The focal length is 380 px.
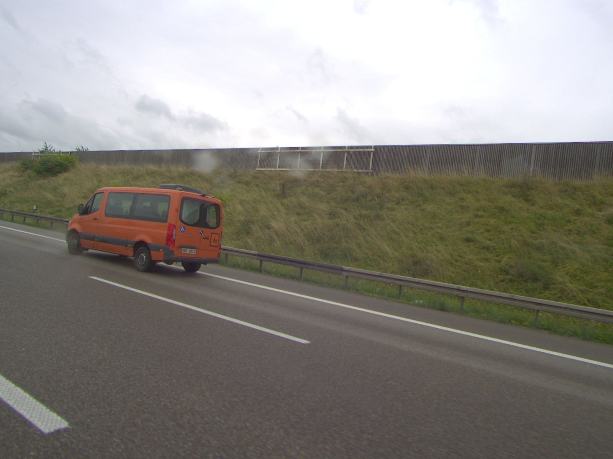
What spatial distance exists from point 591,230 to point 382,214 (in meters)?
9.32

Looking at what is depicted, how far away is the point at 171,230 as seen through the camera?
33.4ft

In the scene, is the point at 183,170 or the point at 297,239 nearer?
the point at 297,239

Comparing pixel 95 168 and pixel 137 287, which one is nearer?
pixel 137 287

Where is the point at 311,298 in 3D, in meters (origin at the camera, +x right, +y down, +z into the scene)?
(0.13, 1.78, 10.07)

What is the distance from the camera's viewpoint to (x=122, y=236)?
11339mm

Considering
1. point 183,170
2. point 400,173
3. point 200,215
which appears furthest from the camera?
point 183,170

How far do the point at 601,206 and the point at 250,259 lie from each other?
641 inches

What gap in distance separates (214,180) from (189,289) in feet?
78.5

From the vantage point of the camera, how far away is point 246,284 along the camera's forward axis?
441 inches

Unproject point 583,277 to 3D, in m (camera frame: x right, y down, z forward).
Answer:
(10.32, 1.74, 13.81)

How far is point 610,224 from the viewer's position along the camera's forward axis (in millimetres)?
15834

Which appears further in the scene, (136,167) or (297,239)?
(136,167)

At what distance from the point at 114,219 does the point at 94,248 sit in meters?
1.35

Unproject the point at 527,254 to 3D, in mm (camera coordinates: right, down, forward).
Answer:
(9146, 1015, 15401)

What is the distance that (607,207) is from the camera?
1700 cm

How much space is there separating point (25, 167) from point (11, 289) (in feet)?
188

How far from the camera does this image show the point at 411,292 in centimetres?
1298

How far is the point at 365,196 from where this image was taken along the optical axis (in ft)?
77.1

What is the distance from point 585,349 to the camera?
25.6ft

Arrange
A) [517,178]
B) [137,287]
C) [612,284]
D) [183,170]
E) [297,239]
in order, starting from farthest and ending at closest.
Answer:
[183,170] → [517,178] → [297,239] → [612,284] → [137,287]

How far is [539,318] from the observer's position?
33.8 feet

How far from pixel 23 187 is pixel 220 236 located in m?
44.8
